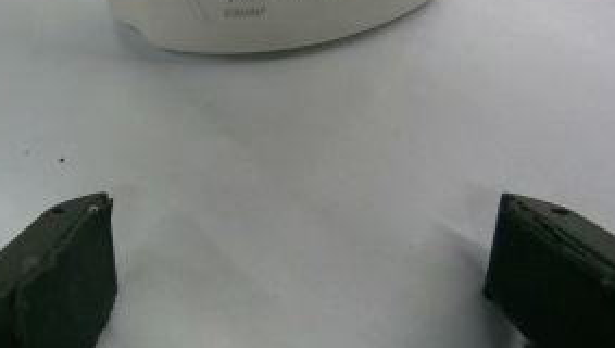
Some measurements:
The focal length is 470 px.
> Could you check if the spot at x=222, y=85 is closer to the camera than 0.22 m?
yes
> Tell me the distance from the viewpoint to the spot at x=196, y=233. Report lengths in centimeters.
10.6 cm
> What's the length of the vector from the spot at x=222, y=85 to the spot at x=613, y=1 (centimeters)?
12.0 cm
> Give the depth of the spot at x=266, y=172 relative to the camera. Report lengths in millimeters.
115 mm
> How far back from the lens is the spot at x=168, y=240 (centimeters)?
10.4 cm
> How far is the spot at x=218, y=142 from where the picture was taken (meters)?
0.118 m
